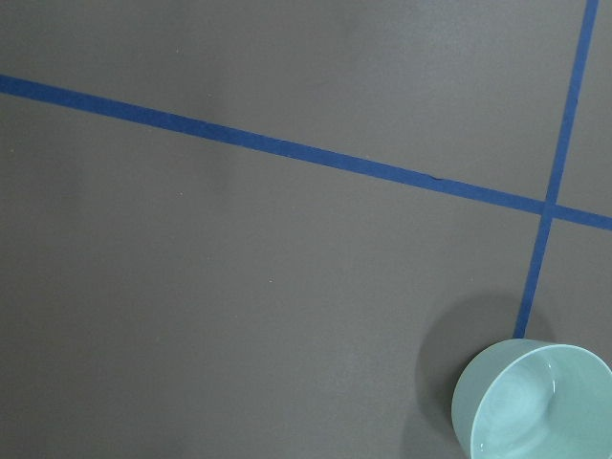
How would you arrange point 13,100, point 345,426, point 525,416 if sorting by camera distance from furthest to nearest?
point 525,416 > point 345,426 > point 13,100

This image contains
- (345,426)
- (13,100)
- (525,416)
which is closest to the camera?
(13,100)

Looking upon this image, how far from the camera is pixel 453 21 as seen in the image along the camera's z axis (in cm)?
30.3

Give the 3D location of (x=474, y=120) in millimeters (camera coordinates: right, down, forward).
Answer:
(120, -79, 314)

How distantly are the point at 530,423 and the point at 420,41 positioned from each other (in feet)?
0.981

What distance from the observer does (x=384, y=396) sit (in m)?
0.324

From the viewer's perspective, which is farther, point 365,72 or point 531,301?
point 531,301

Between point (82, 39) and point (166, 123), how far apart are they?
0.067 metres

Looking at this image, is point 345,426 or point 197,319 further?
point 345,426

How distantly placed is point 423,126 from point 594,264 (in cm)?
18.0

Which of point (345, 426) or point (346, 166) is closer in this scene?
point (346, 166)

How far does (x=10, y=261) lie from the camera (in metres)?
0.266

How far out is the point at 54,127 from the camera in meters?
0.263

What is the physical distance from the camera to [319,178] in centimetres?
29.7

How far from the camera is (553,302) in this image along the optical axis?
1.127ft

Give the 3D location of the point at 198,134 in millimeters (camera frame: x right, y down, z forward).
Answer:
(-67, -61, 279)

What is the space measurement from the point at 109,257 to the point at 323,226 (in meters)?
0.138

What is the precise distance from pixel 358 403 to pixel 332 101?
8.35 inches

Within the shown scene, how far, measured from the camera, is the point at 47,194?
266 mm

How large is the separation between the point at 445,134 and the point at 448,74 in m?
0.041

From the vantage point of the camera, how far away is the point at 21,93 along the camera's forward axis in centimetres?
25.7

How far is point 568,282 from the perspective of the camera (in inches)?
13.56

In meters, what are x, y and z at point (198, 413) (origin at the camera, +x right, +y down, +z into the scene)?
(-0.072, 0.122, 0.298)
